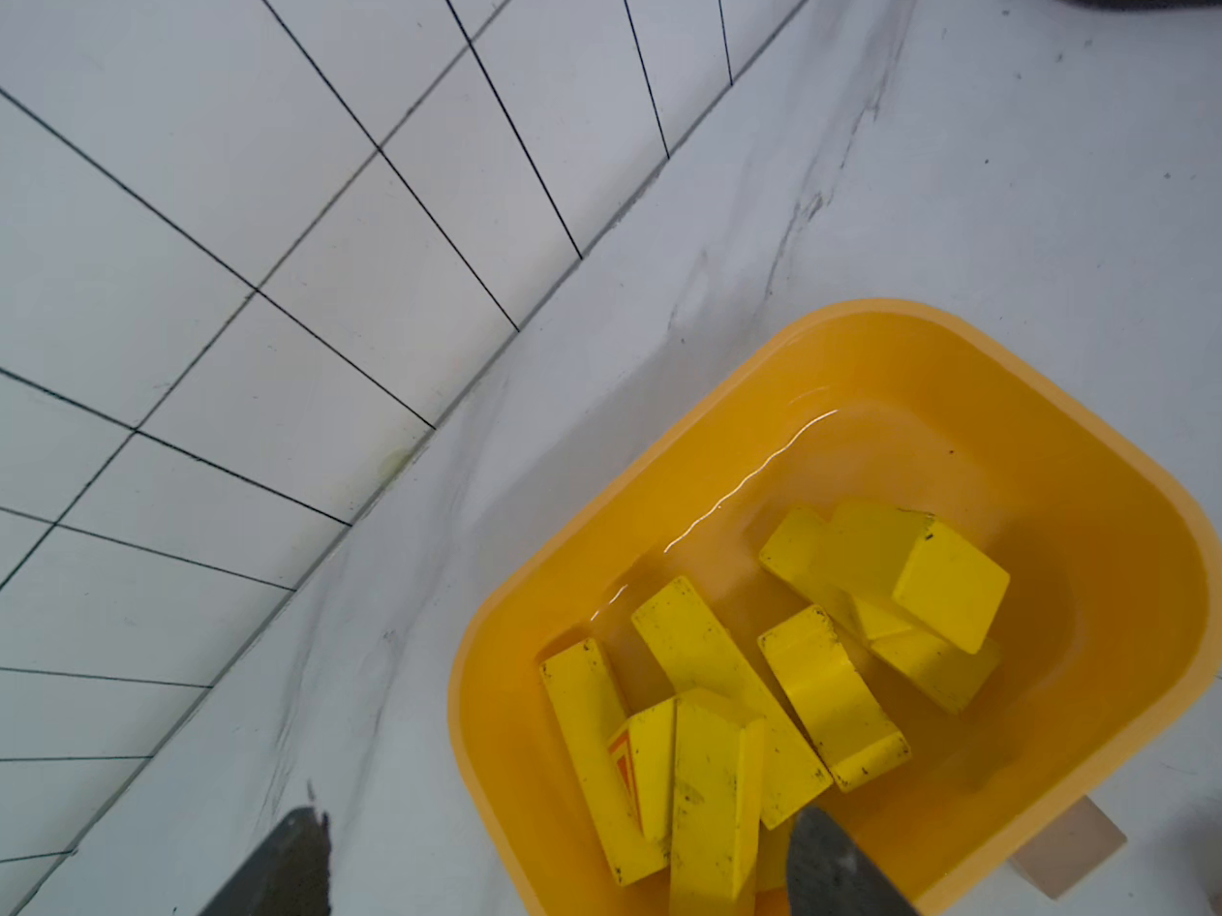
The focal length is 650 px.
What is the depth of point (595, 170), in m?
0.370
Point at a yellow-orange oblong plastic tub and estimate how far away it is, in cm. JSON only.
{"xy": [886, 403], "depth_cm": 29.0}
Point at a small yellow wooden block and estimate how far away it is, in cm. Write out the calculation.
Pixel: (717, 729)
Edge pixels: (673, 829), (759, 833)
Size in pixels = sqrt((759 - 673)^2 + (833 - 829)^2) = 86 px
True size ≈ 3.2 cm
Depth = focal length * true size / size in pixels = 650 * 3.2 / 86 = 24.2 cm
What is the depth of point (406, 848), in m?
0.312
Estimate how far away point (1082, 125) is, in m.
0.299
